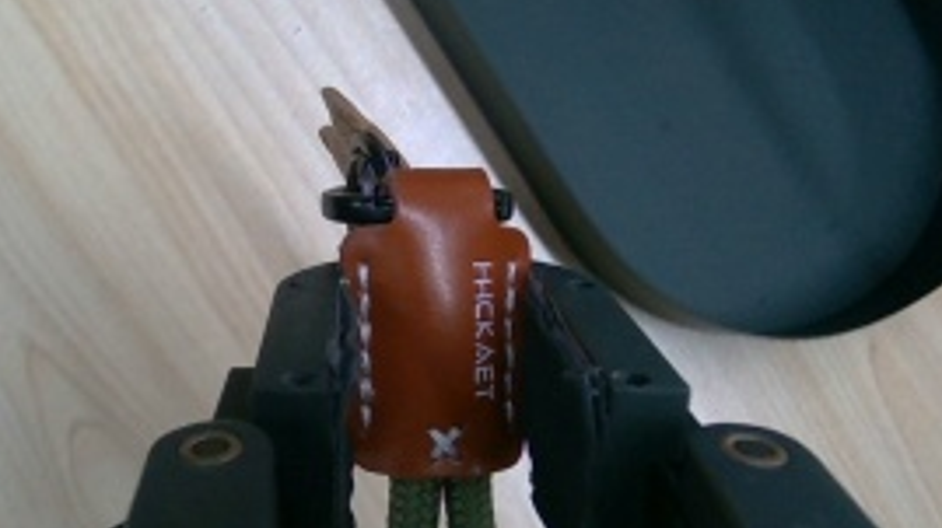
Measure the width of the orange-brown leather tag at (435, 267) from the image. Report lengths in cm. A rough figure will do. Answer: My estimate is 2cm.
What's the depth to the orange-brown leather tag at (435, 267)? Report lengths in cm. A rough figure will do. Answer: It's roughly 9cm from the lens.
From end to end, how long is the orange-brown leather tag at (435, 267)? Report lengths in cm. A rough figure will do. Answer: I'd say 4cm.
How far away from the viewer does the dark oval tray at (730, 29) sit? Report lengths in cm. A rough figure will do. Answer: It's about 26cm away.
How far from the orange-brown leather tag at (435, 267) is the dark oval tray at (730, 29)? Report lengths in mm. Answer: roughly 216mm
